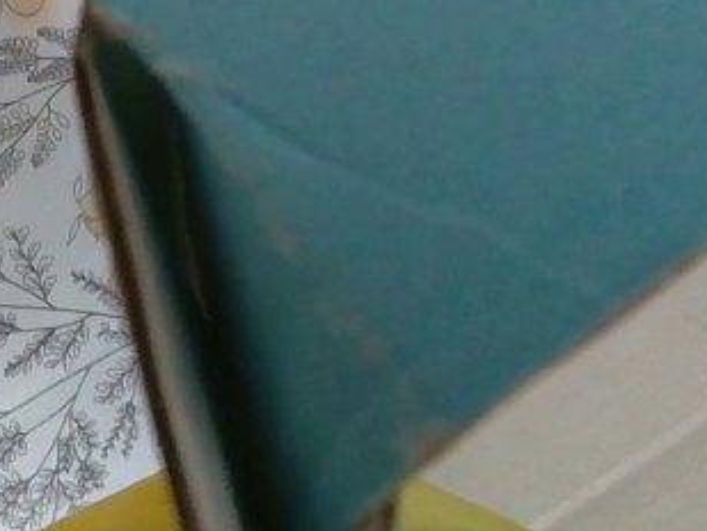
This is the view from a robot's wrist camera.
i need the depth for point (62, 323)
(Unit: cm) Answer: 24.2
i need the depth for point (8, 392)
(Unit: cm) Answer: 23.2
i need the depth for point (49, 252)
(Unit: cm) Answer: 23.7
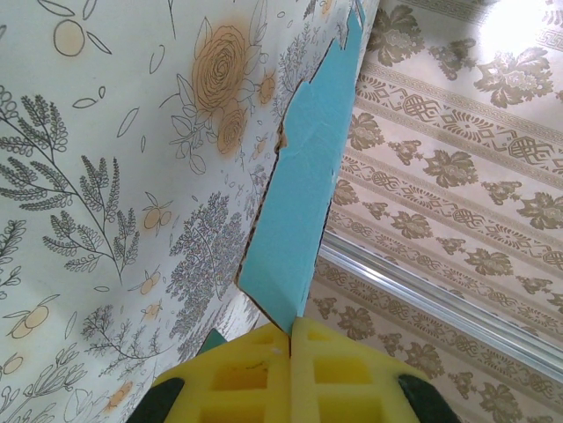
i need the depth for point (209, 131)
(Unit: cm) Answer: 17.7
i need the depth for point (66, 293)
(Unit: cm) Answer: 13.6
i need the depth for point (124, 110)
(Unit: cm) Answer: 12.0
